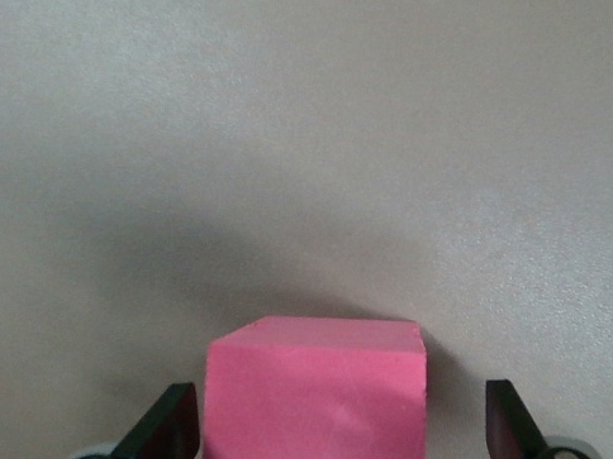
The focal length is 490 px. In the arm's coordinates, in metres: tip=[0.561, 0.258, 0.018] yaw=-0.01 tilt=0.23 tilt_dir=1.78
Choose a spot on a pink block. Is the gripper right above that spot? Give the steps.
Pink block: at (314, 407)
Where the gripper would land: (342, 388)
Error right in the image: about -0.004 m
Error up in the image: about 0.005 m, ignoring height (the point only appears below the landing spot because of the viewpoint)
Image right, in the arm's axes = (cos(yaw), sin(yaw)) = (cos(-0.01), sin(-0.01)) = (1.000, -0.010)
Image up, in the arm's axes = (-sin(yaw), cos(yaw)) = (0.010, 1.000)
Move = error right * image right + error up * image up = -0.004 * (1.000, -0.010) + 0.005 * (0.010, 1.000) = (-0.004, 0.005) m
Goal = tip + move = (0.561, 0.258) + (-0.004, 0.005) = (0.557, 0.263) m
Length of the move = sqrt((-0.004)^2 + 0.005^2) = 0.006 m
Lined up (within 0.02 m)? 0.006 < 0.02, so yes
